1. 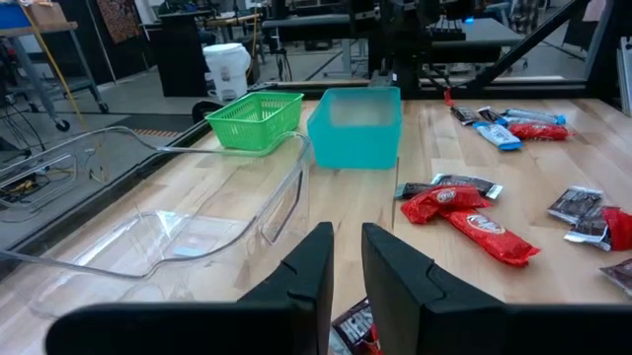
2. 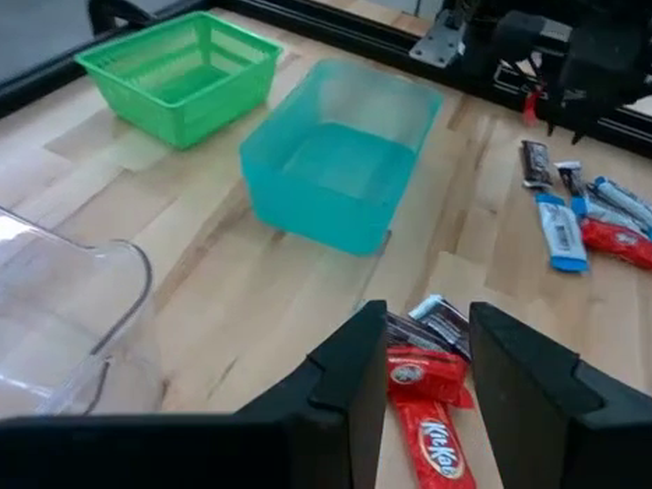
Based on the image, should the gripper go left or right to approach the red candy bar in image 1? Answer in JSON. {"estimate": "right"}
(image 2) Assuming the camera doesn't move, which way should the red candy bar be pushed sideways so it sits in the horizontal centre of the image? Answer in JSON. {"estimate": "left"}
